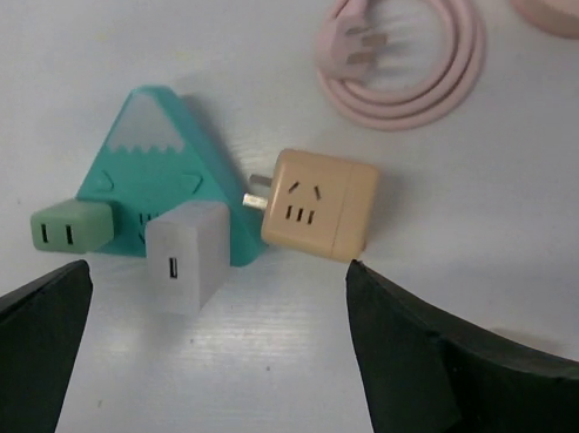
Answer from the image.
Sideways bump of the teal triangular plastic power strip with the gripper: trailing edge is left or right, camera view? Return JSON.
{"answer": "right"}
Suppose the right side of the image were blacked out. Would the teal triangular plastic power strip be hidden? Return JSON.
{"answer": "no"}
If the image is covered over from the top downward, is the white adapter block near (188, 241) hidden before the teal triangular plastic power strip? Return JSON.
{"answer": "no"}
